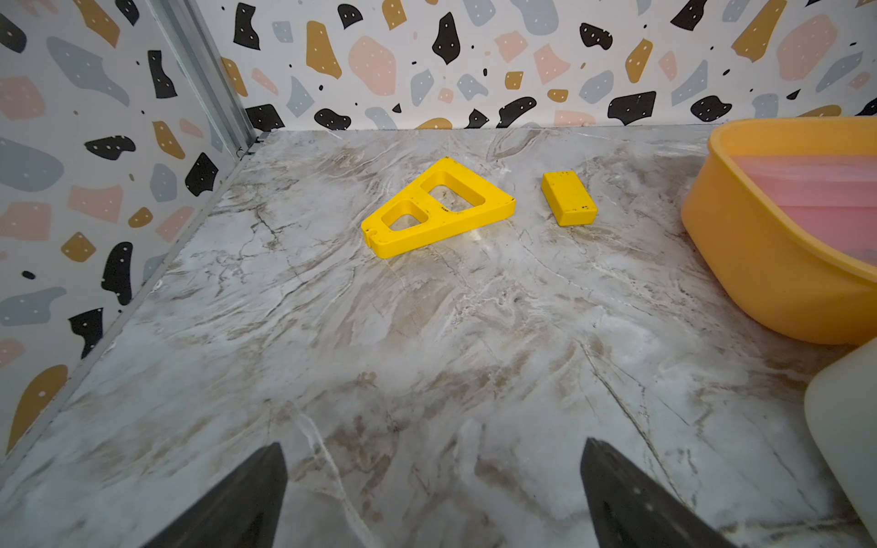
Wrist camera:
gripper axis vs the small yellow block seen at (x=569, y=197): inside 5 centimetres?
no

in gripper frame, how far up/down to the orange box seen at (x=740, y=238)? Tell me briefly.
It's 2.6 centimetres up in the gripper's frame.

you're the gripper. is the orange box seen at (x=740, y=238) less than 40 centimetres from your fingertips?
yes

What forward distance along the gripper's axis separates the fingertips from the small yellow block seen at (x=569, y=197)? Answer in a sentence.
The remaining forward travel before the fingers are even with the small yellow block seen at (x=569, y=197) is 21.1 centimetres.

